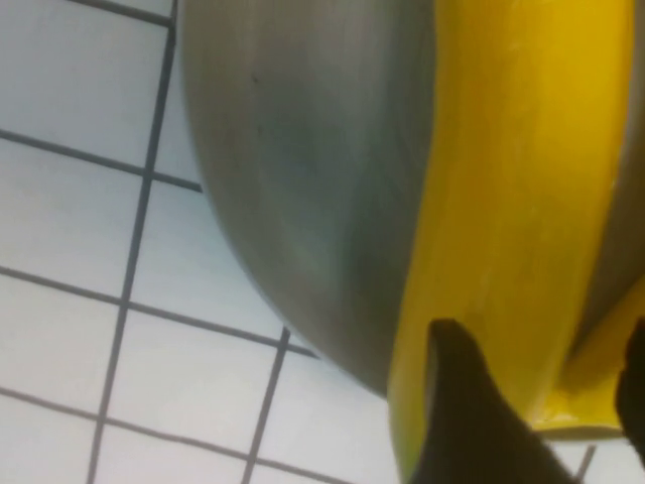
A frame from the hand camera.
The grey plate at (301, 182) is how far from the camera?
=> 172 mm
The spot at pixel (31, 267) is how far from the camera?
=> 191 mm
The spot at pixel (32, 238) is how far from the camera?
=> 189 mm
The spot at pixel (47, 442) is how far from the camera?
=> 210 mm
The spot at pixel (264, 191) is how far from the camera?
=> 170 mm
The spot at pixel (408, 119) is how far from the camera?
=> 165 mm
